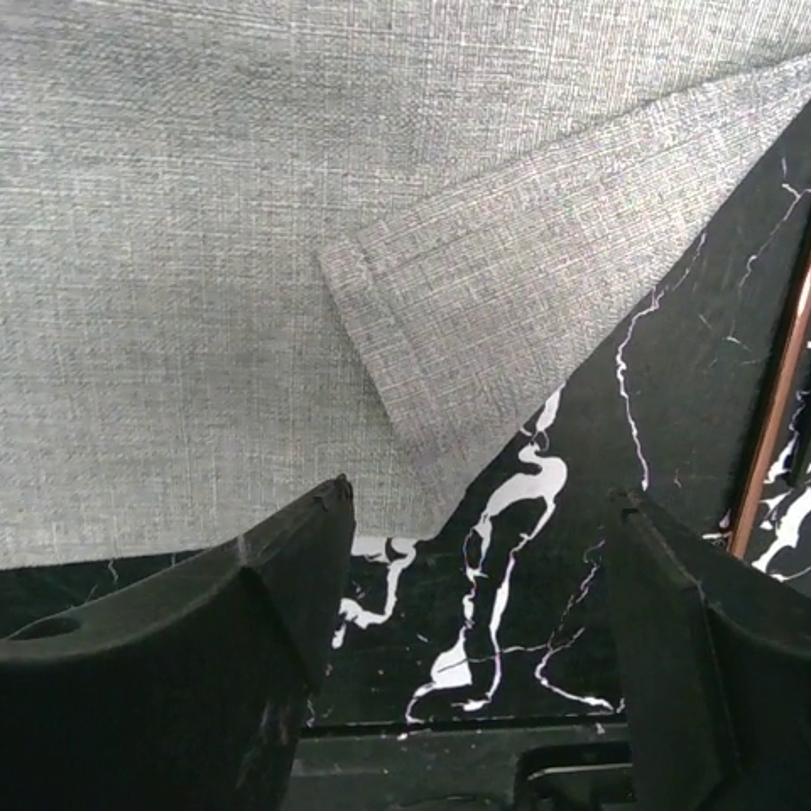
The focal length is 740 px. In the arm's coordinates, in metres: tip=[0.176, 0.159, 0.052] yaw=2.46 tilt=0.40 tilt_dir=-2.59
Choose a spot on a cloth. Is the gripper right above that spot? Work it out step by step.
Cloth: pixel (228, 244)
Going straight down, the gripper lands at: (456, 411)
Error right in the picture ≈ -0.047 m
Error up in the picture ≈ 0.044 m
Picture right, in the arm's axes = (cos(yaw), sin(yaw)) = (cos(2.46), sin(2.46)) = (-0.777, 0.630)
Picture up, in the arm's axes = (-sin(yaw), cos(yaw)) = (-0.630, -0.777)
Move = error right · picture right + error up · picture up = -0.047 · (-0.777, 0.630) + 0.044 · (-0.630, -0.777) = (0.009, -0.064) m
New position = tip + move = (0.176, 0.159) + (0.009, -0.064) = (0.185, 0.095) m
Distance to move = √(0.009² + (-0.064)²) = 0.065 m
Lined up (within 0.02 m)? 0.065 ≥ 0.02, so no
